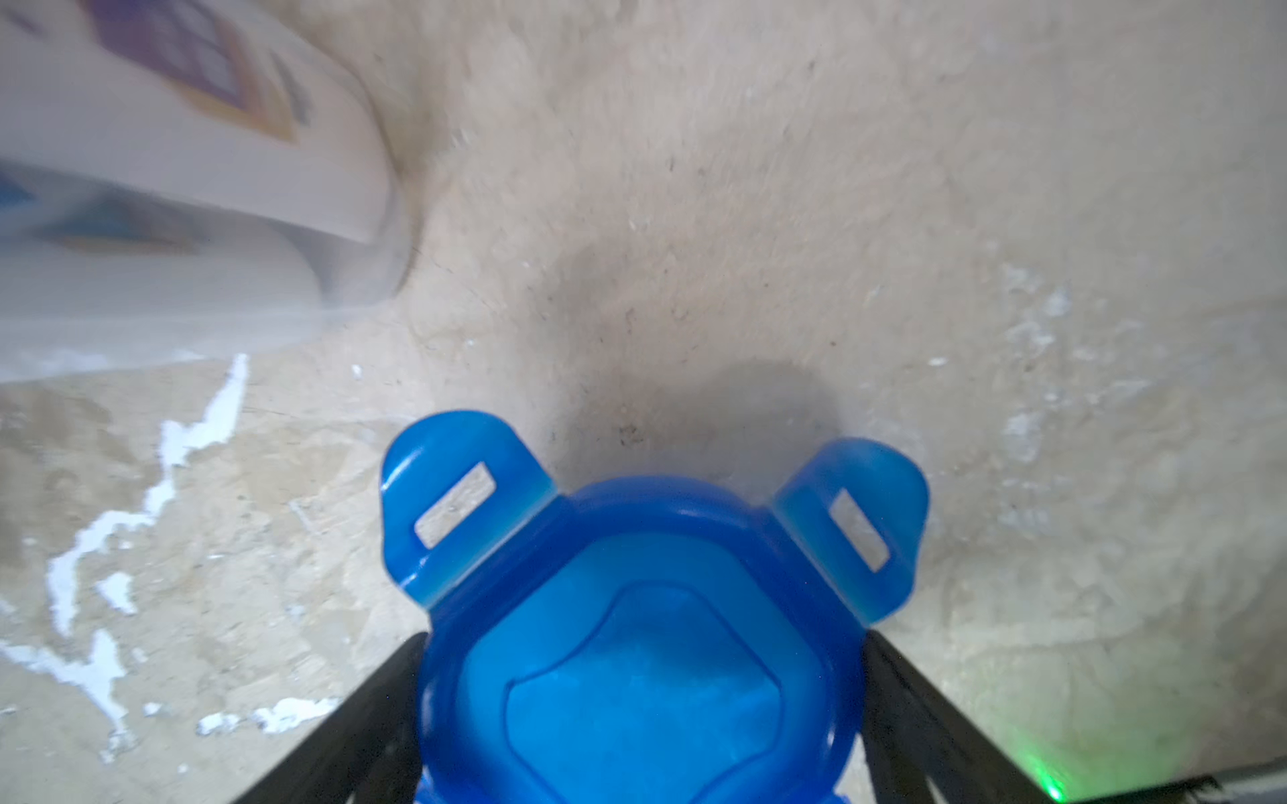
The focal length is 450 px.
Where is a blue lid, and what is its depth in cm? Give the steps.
Pixel: (641, 665)
Edge pixels: (424, 607), (897, 607)
Apparent size = 897 - 424 = 473 px
Physical size ~ 8.8 cm
Depth = focal length * physical size / apparent size = 450 * 8.8 / 473 = 8.4 cm
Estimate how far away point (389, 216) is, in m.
0.12
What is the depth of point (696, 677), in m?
0.08
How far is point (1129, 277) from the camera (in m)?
0.10
